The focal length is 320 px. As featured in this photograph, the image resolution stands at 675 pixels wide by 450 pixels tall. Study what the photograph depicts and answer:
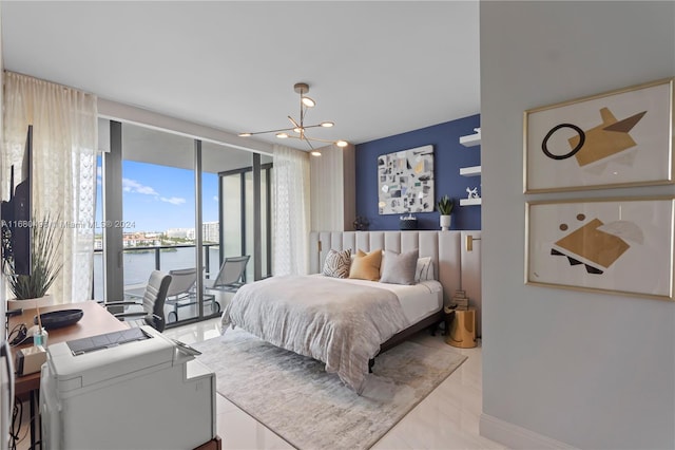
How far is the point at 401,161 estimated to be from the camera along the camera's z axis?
459cm

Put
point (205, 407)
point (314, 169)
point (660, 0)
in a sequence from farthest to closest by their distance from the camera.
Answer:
point (314, 169) → point (660, 0) → point (205, 407)

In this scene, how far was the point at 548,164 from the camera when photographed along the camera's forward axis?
1.65m

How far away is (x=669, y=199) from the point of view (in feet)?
4.44

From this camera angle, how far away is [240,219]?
4887 millimetres

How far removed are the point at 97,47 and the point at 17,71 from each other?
3.15 ft

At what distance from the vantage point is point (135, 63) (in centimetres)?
255

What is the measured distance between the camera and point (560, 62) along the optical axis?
161cm

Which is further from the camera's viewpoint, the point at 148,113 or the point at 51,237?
the point at 148,113

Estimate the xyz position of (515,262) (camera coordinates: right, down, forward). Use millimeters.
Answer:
(984, 207, 1756)

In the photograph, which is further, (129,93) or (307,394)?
(129,93)

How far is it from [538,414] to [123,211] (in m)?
4.07

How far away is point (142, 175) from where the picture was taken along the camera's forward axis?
12.5 feet

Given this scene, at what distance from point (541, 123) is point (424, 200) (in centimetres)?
273

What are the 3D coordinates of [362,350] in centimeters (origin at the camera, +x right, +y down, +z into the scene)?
(19, 94, 239)

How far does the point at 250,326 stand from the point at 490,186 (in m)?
2.49

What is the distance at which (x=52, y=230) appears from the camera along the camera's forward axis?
2746 millimetres

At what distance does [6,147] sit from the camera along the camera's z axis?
2559 millimetres

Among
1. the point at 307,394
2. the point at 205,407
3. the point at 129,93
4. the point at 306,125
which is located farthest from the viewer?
the point at 306,125

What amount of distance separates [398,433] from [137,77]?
3422 millimetres

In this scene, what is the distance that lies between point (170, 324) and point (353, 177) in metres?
3.32

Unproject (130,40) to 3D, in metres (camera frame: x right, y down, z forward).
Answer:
(-1.47, -1.30, 2.24)
